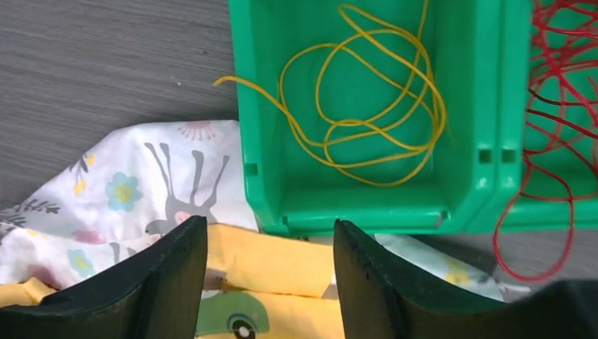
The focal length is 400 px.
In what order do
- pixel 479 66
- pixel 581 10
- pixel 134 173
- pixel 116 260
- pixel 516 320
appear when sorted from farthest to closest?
pixel 116 260
pixel 134 173
pixel 581 10
pixel 479 66
pixel 516 320

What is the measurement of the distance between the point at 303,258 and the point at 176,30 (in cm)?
17.3

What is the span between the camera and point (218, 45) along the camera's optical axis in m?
0.266

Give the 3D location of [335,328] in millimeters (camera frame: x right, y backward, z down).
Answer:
(26, -285, 114)

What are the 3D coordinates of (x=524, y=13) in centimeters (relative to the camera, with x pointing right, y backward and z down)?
(9.5, -17.5, -6.6)

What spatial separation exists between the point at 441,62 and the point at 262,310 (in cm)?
19.3

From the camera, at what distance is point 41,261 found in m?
0.306

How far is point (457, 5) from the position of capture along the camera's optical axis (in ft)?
0.653

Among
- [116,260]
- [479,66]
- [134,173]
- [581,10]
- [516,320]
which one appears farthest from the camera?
[116,260]

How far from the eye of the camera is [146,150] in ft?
0.853

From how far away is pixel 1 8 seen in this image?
0.899 feet

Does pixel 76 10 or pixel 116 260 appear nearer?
pixel 76 10

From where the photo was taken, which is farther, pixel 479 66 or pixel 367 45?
pixel 367 45

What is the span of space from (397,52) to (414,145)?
0.197ft

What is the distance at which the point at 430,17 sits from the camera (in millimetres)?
248

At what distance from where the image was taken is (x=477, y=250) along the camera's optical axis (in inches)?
11.00

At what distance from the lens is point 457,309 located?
0.067 m

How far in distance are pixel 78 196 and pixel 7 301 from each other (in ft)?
0.412

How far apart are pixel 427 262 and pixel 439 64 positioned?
0.389ft

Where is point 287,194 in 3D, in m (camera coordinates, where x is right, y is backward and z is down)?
(-0.008, -0.266, 0.017)

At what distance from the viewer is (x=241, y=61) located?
192 millimetres

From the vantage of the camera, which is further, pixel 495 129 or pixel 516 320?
pixel 495 129

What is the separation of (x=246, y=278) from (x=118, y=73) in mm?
169
